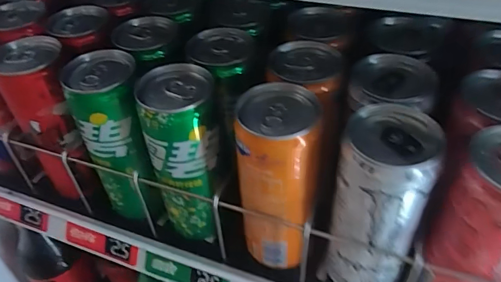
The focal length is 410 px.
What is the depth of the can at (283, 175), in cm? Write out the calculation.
Endpoints: (279, 82), (279, 269)
Real size ≈ 13.3 cm
Size in the image = 269 − 82 = 187 px
Depth = focal length × real size ÷ size in the image = 410 × 13.3 ÷ 187 = 29.2 cm
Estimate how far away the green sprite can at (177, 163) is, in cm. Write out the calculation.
Endpoints: (171, 64), (191, 238)
Real size ≈ 13.4 cm
Size in the image = √((191 − 171)² + (238 − 64)²) = 175 px
Depth = focal length × real size ÷ size in the image = 410 × 13.4 ÷ 175 = 31.4 cm
